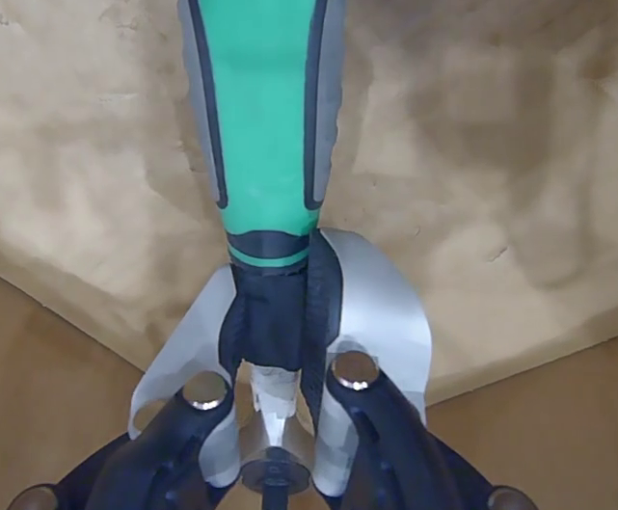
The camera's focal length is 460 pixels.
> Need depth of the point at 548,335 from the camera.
Roughly 18.1 centimetres from the viewpoint.
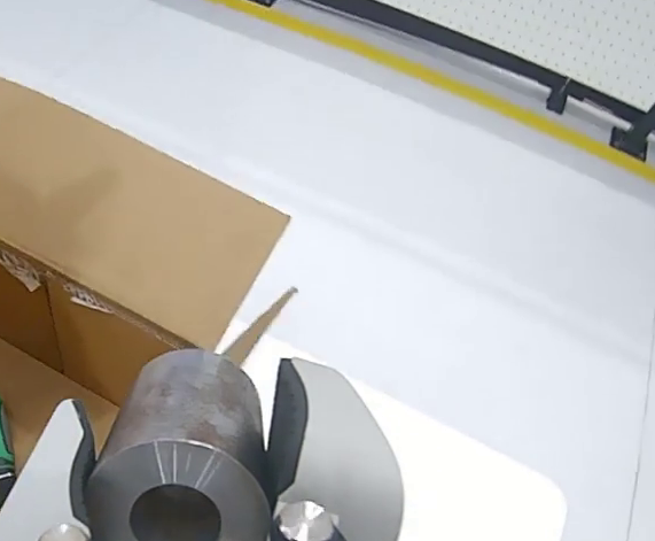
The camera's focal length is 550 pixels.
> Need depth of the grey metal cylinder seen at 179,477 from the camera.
Roughly 9.6 centimetres from the viewpoint.
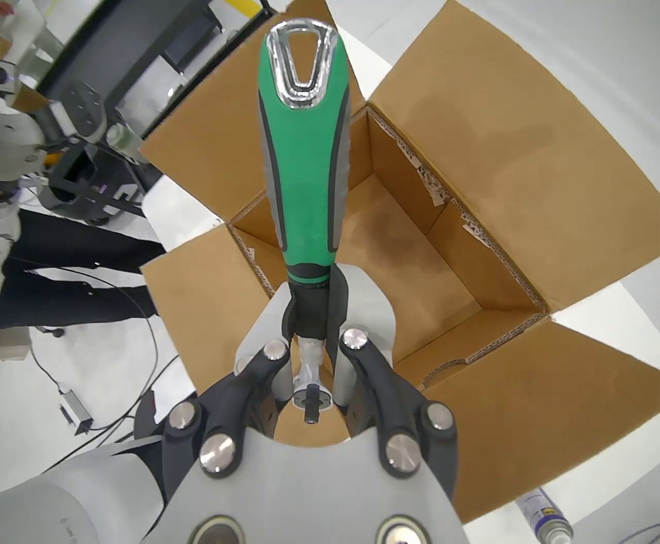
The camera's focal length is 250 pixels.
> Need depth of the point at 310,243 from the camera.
Roughly 10.0 centimetres from the viewpoint.
